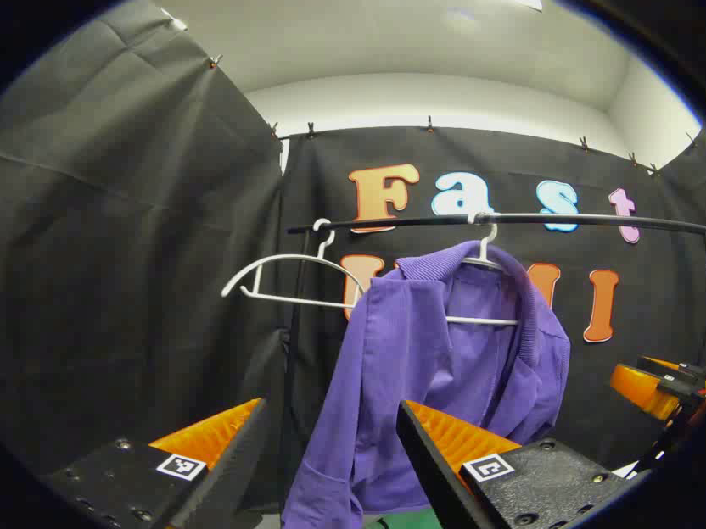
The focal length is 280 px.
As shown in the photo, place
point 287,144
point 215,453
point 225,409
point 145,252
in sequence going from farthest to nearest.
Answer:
point 287,144, point 225,409, point 145,252, point 215,453

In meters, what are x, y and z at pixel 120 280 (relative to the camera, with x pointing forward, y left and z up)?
(0.380, 0.445, -0.028)

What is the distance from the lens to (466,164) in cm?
92.3

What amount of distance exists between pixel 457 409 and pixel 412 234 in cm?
68.8

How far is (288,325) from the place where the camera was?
98.5cm

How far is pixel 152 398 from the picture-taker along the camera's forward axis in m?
0.399

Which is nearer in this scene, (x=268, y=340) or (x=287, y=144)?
(x=268, y=340)

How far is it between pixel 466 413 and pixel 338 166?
106.3 centimetres

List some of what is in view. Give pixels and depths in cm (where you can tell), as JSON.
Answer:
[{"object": "bare hanger", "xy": [292, 279]}, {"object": "black rail", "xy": [560, 218], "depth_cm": 32.6}, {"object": "thin upright post", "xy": [294, 339], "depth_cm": 51.4}, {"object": "purple shirt", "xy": [440, 373], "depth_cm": 32.7}]

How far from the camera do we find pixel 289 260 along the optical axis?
104.0 centimetres

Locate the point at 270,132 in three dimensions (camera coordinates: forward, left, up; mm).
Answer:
(1031, 354, 668)

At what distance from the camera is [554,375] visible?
31.4 cm

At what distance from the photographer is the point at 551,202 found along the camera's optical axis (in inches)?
31.39

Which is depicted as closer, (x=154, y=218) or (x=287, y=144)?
(x=154, y=218)

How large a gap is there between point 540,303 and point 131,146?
85.6cm

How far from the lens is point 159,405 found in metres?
0.412

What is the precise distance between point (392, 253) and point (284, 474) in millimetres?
1054

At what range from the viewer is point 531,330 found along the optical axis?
0.332 meters
